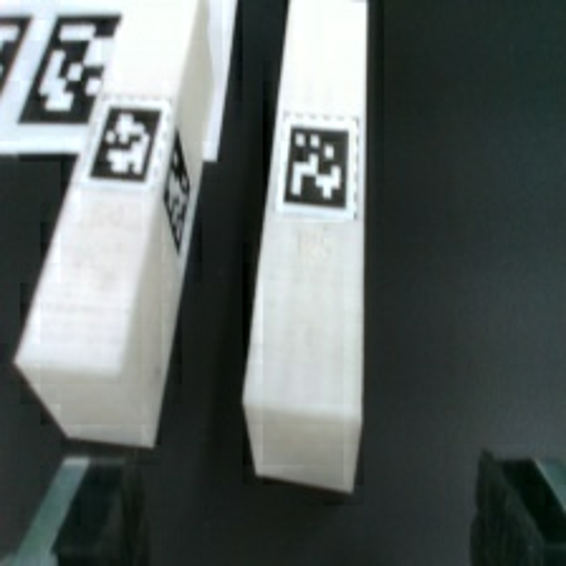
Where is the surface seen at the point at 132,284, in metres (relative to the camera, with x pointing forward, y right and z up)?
(0.118, -0.045, -0.001)

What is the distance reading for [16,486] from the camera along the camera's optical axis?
0.130 m

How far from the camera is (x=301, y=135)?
5.23 inches

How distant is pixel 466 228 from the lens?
15.6 centimetres

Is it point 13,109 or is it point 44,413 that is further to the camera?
point 13,109

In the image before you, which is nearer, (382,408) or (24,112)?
(382,408)

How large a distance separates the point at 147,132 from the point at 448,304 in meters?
0.112

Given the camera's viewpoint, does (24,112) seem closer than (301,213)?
No

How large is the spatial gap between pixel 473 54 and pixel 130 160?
0.156m

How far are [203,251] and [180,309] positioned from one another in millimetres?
17

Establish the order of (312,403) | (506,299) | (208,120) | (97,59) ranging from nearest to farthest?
(312,403), (506,299), (208,120), (97,59)

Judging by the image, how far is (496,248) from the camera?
0.497 feet

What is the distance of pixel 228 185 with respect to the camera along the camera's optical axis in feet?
0.556

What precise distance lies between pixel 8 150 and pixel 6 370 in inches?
2.75

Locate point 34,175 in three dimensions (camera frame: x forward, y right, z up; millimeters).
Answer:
(178, -112, 26)

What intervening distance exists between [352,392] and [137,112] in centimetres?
9.6

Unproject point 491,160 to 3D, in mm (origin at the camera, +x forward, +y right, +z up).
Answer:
(167, 85, 28)

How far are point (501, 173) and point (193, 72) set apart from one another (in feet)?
0.418

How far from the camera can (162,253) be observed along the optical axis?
13.5cm

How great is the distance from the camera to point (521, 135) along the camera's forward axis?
0.170 metres

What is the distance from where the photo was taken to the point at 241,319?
0.481ft

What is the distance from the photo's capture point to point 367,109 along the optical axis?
0.592 ft

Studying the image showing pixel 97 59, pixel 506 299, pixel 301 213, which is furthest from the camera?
pixel 97 59
